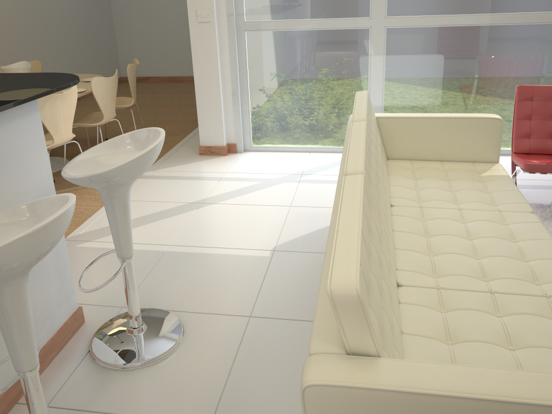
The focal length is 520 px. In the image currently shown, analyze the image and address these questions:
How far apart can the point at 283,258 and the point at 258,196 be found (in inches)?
40.0

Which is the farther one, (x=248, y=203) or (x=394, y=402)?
(x=248, y=203)

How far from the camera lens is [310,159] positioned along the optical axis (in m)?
4.93

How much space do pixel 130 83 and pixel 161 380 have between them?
367cm

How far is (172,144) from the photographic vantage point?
5601 millimetres

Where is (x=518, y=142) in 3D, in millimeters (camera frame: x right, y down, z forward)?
(1812, -482, 3844)

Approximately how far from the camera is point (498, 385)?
3.80ft

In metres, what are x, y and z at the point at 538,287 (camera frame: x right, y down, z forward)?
(1.03, 0.32, 2.05)

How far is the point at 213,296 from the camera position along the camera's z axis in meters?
2.87

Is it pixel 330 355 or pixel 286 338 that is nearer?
pixel 330 355

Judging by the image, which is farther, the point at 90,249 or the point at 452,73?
the point at 452,73

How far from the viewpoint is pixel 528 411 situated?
1.13 meters

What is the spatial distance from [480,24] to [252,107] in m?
2.20

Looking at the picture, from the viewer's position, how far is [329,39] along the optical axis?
4685mm

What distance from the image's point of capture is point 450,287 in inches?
80.7

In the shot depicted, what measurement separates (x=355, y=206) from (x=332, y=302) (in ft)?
1.54

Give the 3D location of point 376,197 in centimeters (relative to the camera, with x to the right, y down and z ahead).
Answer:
(41, -4, 212)

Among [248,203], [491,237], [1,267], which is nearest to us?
[1,267]

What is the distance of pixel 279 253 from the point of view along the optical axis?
3.28m

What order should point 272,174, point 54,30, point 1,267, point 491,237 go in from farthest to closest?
1. point 54,30
2. point 272,174
3. point 491,237
4. point 1,267

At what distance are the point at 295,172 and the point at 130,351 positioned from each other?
255 cm

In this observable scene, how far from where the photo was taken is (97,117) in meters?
4.96

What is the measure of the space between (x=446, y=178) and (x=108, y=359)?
2.15 m
